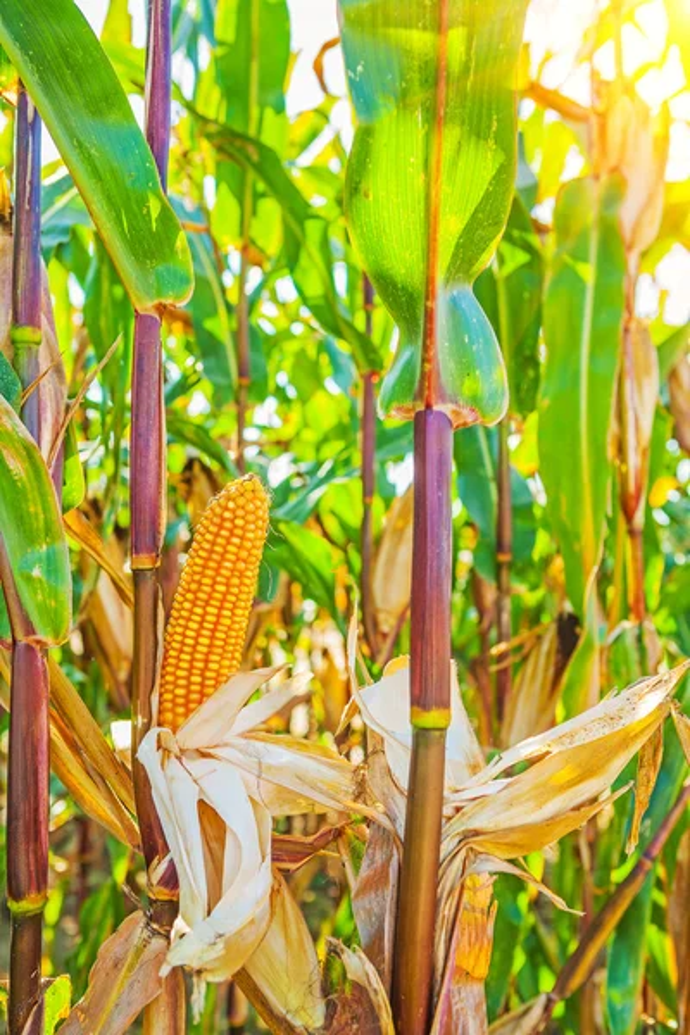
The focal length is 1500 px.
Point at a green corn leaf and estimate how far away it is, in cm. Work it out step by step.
Position in the image: (580, 397)
Endpoints: (575, 708), (585, 180)
Apparent span = sqrt((585 - 575)**2 + (708 - 180)**2) = 528 px
Real span ~ 48.8 cm
Depth = focal length * real span / apparent span = 1500 * 48.8 / 528 = 138.6 cm
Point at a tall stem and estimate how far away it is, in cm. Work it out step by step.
Position in the image: (368, 478)
Endpoints: (364, 275), (375, 654)
Apparent span = sqrt((375 - 364)**2 + (654 - 275)**2) = 379 px
Real span ~ 42.0 cm
Depth = focal length * real span / apparent span = 1500 * 42.0 / 379 = 166.2 cm
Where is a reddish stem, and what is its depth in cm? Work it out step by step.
Position in the image: (425, 720)
Endpoints: (414, 1030), (435, 414)
Apparent span = sqrt((435 - 414)**2 + (1030 - 414)**2) = 616 px
Real span ~ 35.1 cm
Depth = focal length * real span / apparent span = 1500 * 35.1 / 616 = 85.5 cm
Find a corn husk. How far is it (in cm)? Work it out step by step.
Position in the image: (509, 808)
Endpoints: (437, 1028), (685, 663)
Apparent span = sqrt((685 - 437)**2 + (1028 - 663)**2) = 441 px
Real span ~ 26.7 cm
Depth = focal length * real span / apparent span = 1500 * 26.7 / 441 = 90.8 cm
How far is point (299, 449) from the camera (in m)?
2.316
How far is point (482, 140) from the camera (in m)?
0.874
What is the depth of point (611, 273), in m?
1.426
